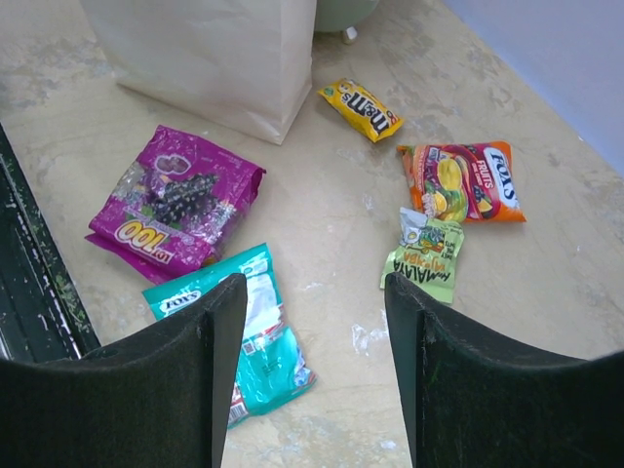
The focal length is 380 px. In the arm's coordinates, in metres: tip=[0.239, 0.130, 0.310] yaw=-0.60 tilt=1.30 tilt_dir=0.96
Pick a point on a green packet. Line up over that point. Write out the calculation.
Green packet: at (425, 255)
Where the gripper would land: (300, 356)
Error right in the image ≈ 0.147 m
Error up in the image ≈ 0.116 m
Image right, in the arm's axes = (cos(yaw), sin(yaw)) = (cos(-0.60), sin(-0.60)) = (0.825, -0.565)
Image up, in the arm's axes = (-sin(yaw), cos(yaw)) = (0.565, 0.825)
Move = error right × image right + error up × image up = 0.147 × (0.825, -0.565) + 0.116 × (0.565, 0.825) = (0.187, 0.013) m
Target = tip + move = (0.239, 0.130) + (0.187, 0.013) = (0.426, 0.143) m
Distance to move = √(0.187² + 0.013²) = 0.187 m
Lined up to begin with (within 0.02 m)? 0.187 ≥ 0.02, so no
